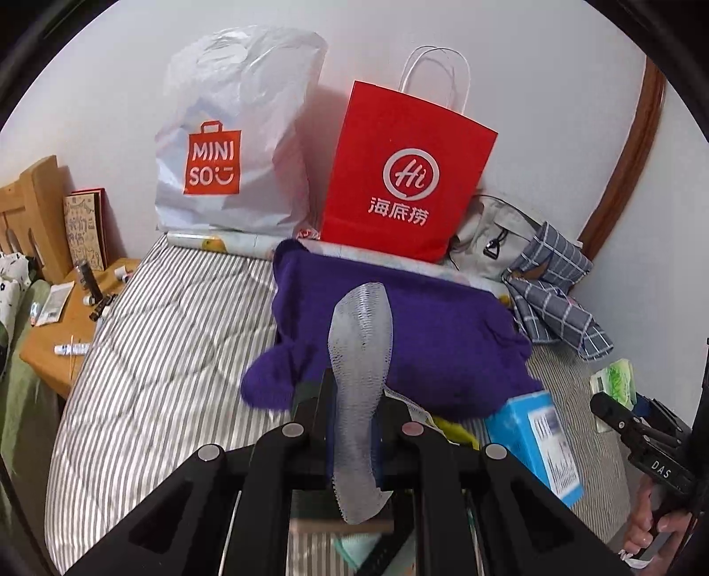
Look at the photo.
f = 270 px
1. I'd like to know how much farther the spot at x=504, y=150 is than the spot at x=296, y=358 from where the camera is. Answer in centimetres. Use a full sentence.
The camera's distance to the spot at x=504, y=150 is greater than its distance to the spot at x=296, y=358 by 15.7cm.
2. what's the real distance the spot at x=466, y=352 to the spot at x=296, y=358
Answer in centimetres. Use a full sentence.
The distance from the spot at x=466, y=352 to the spot at x=296, y=358 is 23.4cm.
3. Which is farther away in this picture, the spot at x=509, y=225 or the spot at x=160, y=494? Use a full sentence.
Between the spot at x=160, y=494 and the spot at x=509, y=225, the one that lies farther from the camera is the spot at x=509, y=225.
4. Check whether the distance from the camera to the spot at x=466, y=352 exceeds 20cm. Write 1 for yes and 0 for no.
1
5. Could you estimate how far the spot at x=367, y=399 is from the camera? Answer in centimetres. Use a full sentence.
In camera coordinates, the spot at x=367, y=399 has a depth of 10.6cm.
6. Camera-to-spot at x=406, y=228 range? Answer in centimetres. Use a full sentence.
From where the picture was taken, the spot at x=406, y=228 is about 42.8cm away.
